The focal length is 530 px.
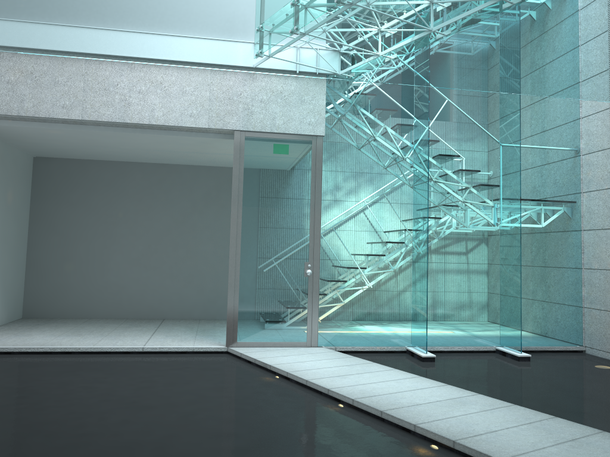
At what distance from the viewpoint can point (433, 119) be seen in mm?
5414

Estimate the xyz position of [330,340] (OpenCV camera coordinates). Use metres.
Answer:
(0.25, 1.25, 5.07)

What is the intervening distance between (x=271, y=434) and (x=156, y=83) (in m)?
3.45

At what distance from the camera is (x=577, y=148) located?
223 inches

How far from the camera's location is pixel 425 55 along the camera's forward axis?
6.98 feet

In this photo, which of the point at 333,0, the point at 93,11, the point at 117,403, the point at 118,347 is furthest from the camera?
the point at 118,347

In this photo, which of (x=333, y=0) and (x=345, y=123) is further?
(x=345, y=123)

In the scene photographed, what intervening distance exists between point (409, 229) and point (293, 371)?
2.01 meters

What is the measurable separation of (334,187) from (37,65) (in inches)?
116

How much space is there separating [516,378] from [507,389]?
432 millimetres

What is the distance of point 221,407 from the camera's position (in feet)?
10.5

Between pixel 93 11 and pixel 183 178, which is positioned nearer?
pixel 93 11

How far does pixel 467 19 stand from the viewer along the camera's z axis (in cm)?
217

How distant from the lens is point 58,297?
6.54 meters

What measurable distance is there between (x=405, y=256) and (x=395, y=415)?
2448 mm

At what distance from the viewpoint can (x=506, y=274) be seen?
528 cm

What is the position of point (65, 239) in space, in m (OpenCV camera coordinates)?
(-3.00, 0.37, 6.60)

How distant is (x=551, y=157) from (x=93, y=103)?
183 inches

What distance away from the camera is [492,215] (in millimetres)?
5442

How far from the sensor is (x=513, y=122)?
5275 millimetres

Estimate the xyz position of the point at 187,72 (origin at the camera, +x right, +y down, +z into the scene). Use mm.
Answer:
(-1116, -1304, 5007)

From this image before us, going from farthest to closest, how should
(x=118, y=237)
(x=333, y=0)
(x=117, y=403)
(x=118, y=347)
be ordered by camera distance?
(x=118, y=237) → (x=118, y=347) → (x=117, y=403) → (x=333, y=0)

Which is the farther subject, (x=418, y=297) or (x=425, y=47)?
(x=418, y=297)
